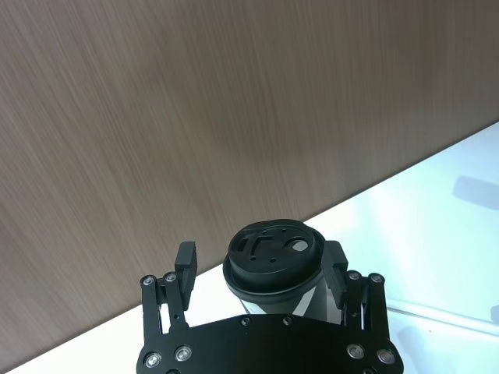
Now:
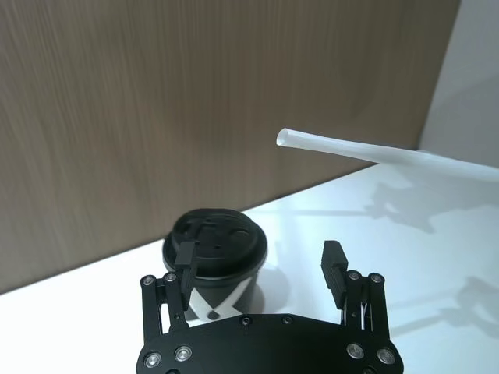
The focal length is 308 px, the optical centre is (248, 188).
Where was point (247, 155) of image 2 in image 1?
[307, 158]
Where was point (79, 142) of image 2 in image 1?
[144, 178]
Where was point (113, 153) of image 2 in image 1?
[175, 182]
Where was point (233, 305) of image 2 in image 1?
hidden
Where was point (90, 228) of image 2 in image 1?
[169, 255]
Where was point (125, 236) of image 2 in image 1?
[201, 258]
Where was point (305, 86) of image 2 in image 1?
[356, 73]
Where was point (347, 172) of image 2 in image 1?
[429, 154]
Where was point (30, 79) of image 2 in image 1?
[95, 134]
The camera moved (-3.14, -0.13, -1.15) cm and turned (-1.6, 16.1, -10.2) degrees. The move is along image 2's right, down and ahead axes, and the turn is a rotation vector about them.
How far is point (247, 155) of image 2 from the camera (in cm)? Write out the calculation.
In image 1: (307, 158)
Lens distortion: small
Without the rotation = (307, 158) rotated by (1.6, -16.1, 10.2) degrees = (225, 153)
Shift in x = 225 − 247 = -22 px
Pixels from centre = 225 − 248 = -23 px
Depth = (focal length × move right − pixels from centre × move ahead) / shift = (308 × (-3.14) − (-23) × (-1.15)) / (-22) = (-967.12 − 26.45) / (-22) = -993.57 / (-22) = 45.2 cm
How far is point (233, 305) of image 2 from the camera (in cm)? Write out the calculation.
In image 1: hidden, so can't triangulate
Estimated depth ≈ 25.9 cm
